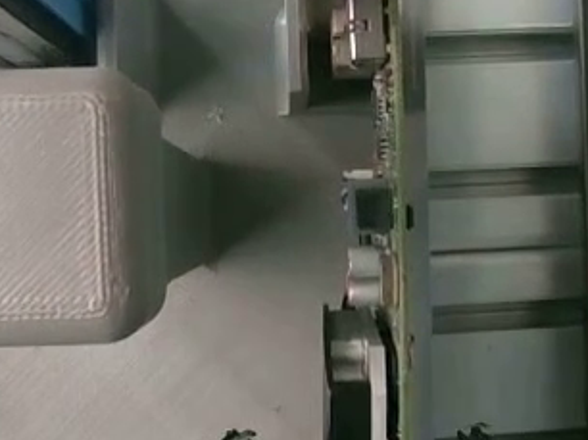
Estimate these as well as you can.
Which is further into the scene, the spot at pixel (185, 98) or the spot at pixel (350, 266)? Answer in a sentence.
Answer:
Of the spot at pixel (185, 98) and the spot at pixel (350, 266), the more remote from the camera is the spot at pixel (185, 98).
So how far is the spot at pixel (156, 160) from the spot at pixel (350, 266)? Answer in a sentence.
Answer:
The distance separating the spot at pixel (156, 160) and the spot at pixel (350, 266) is roughly 2.8 inches.
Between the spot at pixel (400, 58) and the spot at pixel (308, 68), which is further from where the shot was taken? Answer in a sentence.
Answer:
Of the pair the spot at pixel (308, 68) and the spot at pixel (400, 58), the one farther out is the spot at pixel (308, 68).
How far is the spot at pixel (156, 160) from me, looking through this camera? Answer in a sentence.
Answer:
Seen from the camera, the spot at pixel (156, 160) lies at a depth of 3.4 inches.
